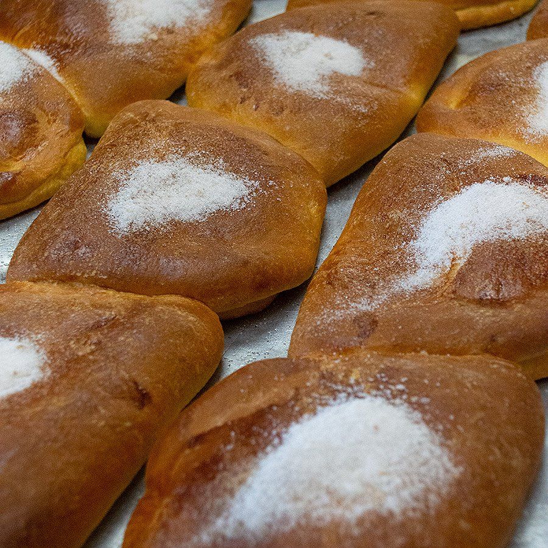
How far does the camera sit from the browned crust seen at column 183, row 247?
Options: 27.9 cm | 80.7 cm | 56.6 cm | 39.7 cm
39.7 cm
